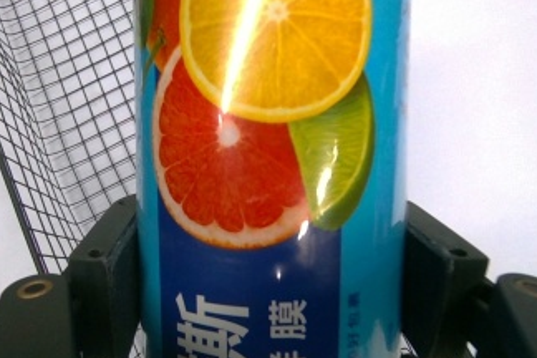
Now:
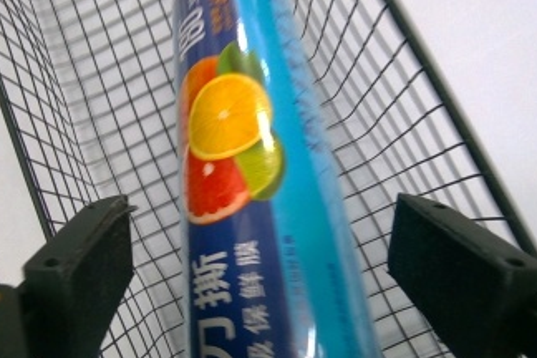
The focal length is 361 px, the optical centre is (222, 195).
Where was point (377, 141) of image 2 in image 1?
hidden
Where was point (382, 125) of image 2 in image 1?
hidden
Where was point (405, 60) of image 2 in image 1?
hidden
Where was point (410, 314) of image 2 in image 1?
hidden
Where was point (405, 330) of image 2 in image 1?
hidden
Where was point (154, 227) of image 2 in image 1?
hidden
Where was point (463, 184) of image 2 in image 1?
hidden
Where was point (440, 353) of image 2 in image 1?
hidden
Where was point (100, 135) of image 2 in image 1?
[74, 155]
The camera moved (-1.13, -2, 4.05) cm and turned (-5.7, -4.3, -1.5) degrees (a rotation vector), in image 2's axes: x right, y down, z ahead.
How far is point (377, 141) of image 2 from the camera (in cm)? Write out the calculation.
In image 1: hidden, so can't triangulate
Depth: about 19.5 cm
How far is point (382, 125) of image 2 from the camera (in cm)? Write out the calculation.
In image 1: hidden, so can't triangulate
Depth: about 19.5 cm
